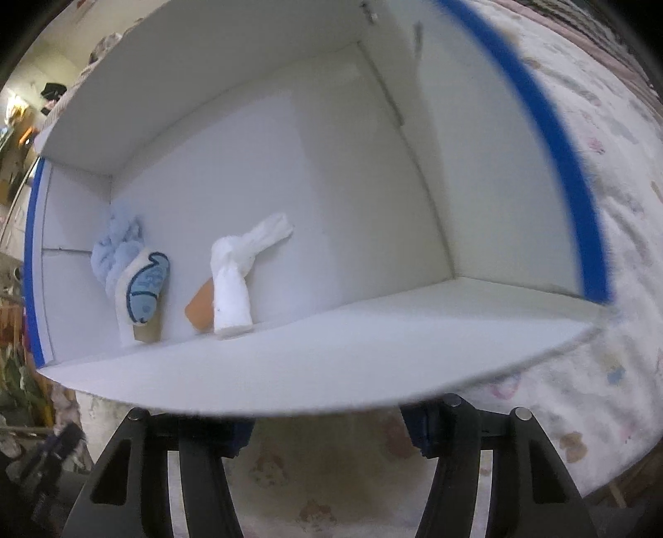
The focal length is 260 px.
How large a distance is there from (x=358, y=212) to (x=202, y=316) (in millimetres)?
131

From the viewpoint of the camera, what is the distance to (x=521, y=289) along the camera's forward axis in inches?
2.55

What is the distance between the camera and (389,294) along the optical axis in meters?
0.150

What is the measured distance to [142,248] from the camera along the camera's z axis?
18.5 cm

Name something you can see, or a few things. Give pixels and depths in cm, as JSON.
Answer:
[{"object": "white knotted sock", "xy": [236, 269], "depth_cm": 13.5}, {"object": "blue fish", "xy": [143, 290], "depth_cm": 15.5}]

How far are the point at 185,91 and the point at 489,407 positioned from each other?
334 millimetres

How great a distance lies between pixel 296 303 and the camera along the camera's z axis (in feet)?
0.529

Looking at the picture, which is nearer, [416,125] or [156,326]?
[416,125]

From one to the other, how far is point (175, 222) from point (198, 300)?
7.7cm

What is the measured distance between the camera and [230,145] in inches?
6.76

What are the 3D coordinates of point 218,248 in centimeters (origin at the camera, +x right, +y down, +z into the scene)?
(-6.6, -2.3, 14.0)

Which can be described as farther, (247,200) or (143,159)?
(143,159)

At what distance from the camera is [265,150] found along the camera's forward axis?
165mm

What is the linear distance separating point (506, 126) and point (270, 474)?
0.211m

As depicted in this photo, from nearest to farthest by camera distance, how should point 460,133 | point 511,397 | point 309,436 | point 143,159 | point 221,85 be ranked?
point 460,133 < point 511,397 < point 309,436 < point 221,85 < point 143,159

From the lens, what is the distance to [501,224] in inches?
2.73

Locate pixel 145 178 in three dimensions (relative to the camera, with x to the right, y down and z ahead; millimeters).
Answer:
(-192, -113, 197)

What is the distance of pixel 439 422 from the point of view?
0.063 m
